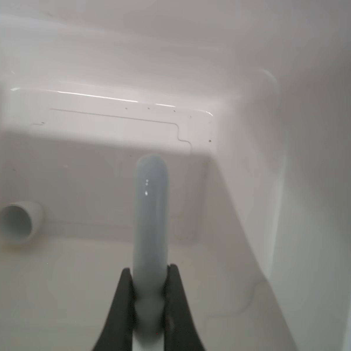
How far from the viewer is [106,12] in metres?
0.111

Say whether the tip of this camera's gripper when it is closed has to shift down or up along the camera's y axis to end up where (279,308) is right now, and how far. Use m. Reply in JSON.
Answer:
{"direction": "down", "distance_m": 0.046}

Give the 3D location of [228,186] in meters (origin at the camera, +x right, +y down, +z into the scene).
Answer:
(0.058, 0.012, 0.242)

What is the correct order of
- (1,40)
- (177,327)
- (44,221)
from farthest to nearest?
(44,221)
(1,40)
(177,327)

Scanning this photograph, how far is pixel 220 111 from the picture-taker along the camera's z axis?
0.265m

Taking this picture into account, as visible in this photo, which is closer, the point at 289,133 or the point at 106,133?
the point at 289,133

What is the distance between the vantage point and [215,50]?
15.0 cm

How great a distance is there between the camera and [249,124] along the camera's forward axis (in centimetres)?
21.0

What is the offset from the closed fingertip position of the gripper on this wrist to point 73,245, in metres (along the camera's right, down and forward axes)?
(-0.119, 0.040, 0.153)

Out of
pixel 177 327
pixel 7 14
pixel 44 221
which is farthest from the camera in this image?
pixel 44 221

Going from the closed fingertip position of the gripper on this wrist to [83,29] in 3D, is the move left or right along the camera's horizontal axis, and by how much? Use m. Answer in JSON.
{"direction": "left", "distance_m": 0.047}

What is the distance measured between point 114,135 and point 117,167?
0.129 ft

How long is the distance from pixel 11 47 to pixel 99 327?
0.780 ft

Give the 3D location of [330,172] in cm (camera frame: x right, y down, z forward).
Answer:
(9.3, -0.2, 13.9)

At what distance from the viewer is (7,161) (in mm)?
219

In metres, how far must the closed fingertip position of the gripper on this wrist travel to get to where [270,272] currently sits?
0.125

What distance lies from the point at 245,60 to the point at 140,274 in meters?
0.164

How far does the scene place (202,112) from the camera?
0.274 meters

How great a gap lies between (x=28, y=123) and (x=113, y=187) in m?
0.132

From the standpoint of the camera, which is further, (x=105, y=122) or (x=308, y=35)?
(x=105, y=122)

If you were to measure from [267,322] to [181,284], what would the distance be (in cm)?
12.9

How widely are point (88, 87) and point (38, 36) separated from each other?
0.106 m

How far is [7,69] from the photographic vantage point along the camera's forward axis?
0.182 m

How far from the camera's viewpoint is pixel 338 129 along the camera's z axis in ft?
0.444

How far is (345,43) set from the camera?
128 millimetres

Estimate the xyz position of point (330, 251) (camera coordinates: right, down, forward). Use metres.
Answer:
(0.091, 0.043, 0.137)

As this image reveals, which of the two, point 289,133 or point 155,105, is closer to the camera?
point 289,133
